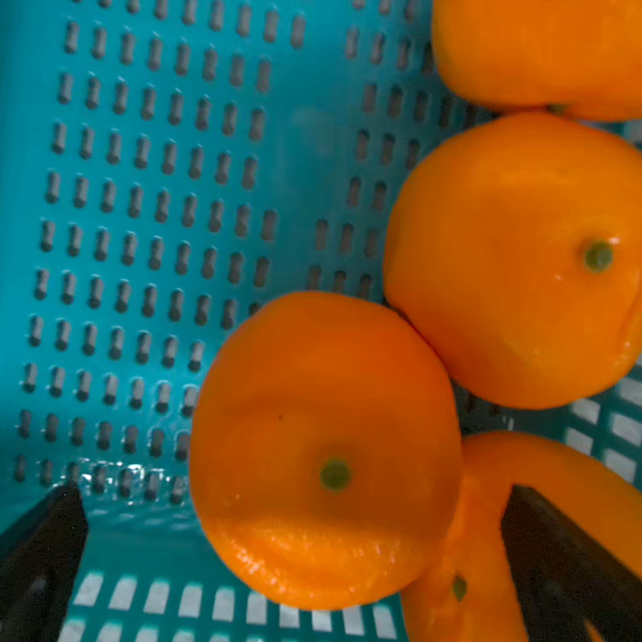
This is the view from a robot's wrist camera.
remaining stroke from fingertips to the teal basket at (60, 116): 9 cm.
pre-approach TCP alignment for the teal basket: Left by 8 cm, then up by 6 cm.
